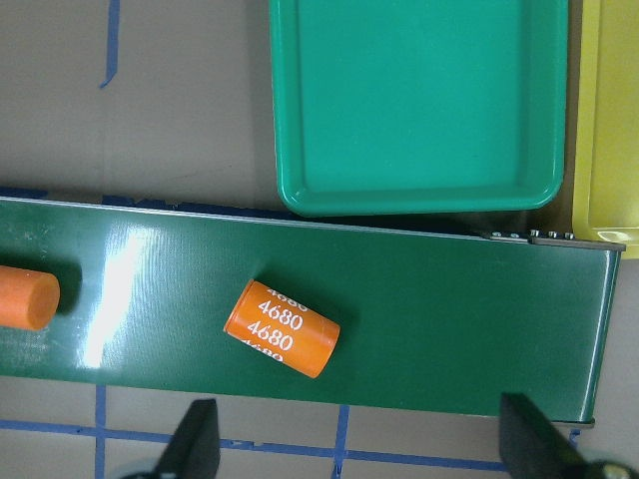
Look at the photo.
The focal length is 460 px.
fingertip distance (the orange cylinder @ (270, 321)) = 0.211m
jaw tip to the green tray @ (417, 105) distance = 0.325m
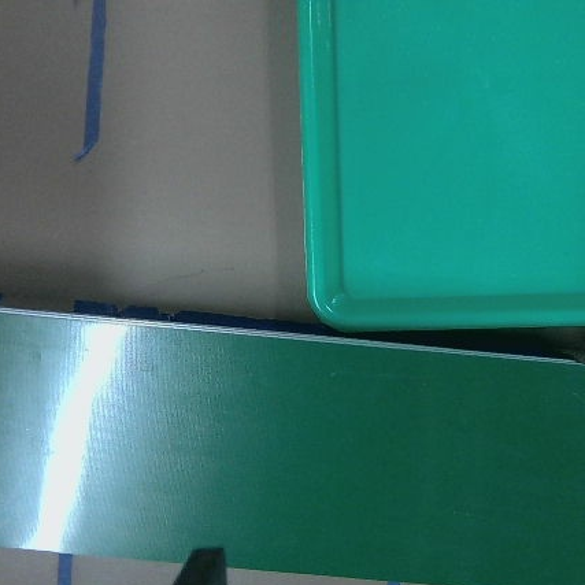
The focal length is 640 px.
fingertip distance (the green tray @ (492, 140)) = 0.346m
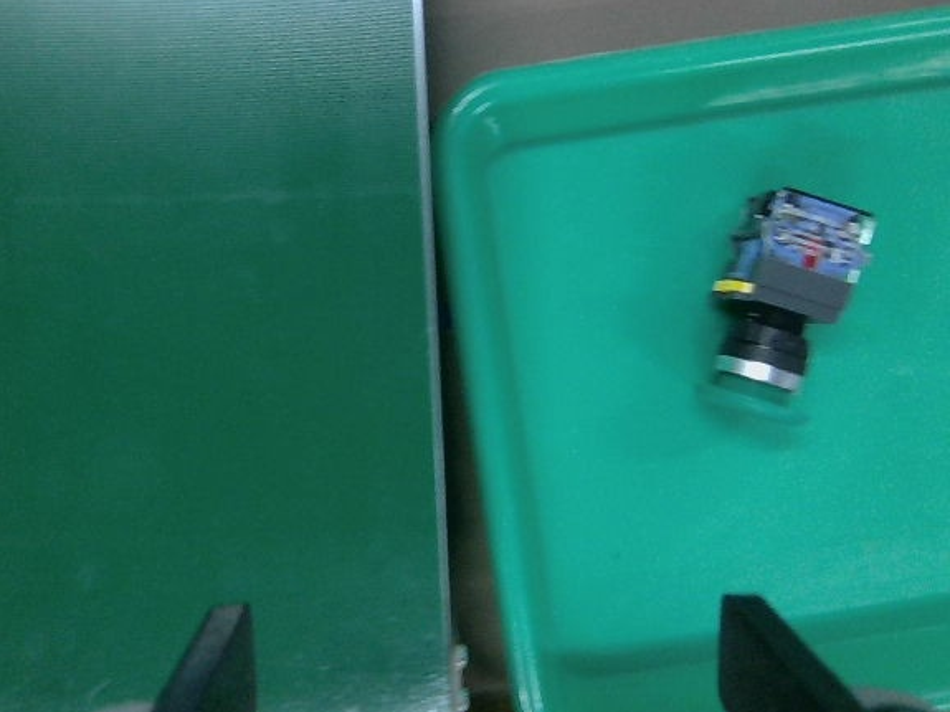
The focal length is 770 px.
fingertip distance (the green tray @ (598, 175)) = 0.162m
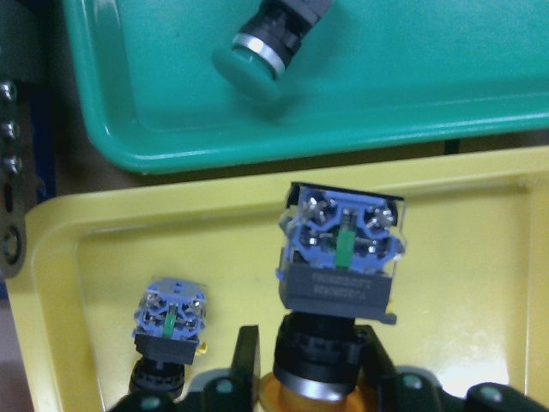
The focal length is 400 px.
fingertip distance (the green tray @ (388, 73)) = 0.164m
